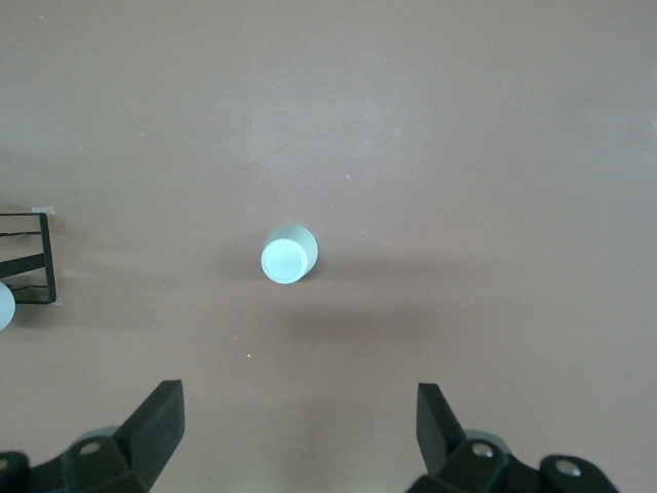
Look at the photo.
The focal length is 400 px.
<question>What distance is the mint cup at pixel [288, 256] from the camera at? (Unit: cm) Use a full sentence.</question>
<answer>The picture puts the mint cup at pixel [288, 256] at a depth of 47.9 centimetres.</answer>
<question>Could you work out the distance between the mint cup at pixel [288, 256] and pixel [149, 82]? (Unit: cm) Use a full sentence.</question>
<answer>Going straight from the mint cup at pixel [288, 256] to pixel [149, 82] covers 30.6 centimetres.</answer>
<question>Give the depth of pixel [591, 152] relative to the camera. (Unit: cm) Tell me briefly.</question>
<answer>The camera sees pixel [591, 152] at a depth of 53.7 centimetres.</answer>
